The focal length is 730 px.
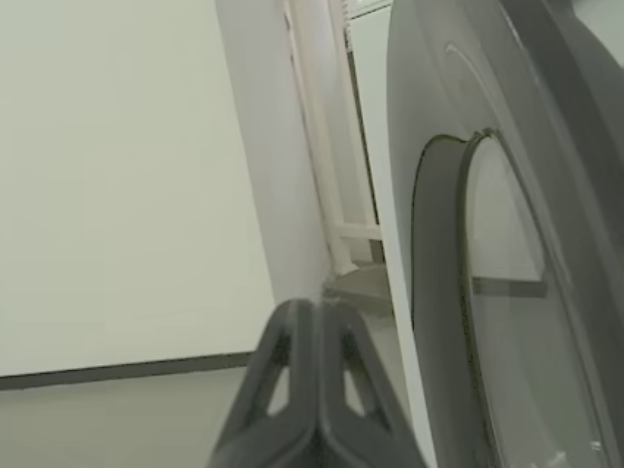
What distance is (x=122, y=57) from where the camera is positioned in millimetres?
1849

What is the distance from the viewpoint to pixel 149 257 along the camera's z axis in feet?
6.13

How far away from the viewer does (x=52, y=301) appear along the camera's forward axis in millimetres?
1916

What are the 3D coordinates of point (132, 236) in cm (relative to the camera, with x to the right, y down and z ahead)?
(-47.2, 0.7, 188.7)

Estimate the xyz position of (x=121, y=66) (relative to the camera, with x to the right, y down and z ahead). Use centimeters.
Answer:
(-50.1, -44.2, 185.6)

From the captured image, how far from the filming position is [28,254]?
77.77 inches

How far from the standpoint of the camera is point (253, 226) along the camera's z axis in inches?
69.41

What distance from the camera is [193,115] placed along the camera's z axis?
5.705 ft

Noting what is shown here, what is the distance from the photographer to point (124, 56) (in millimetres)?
1844

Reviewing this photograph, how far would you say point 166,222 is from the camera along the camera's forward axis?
1.84m

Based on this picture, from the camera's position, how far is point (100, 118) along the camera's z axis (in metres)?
1.90
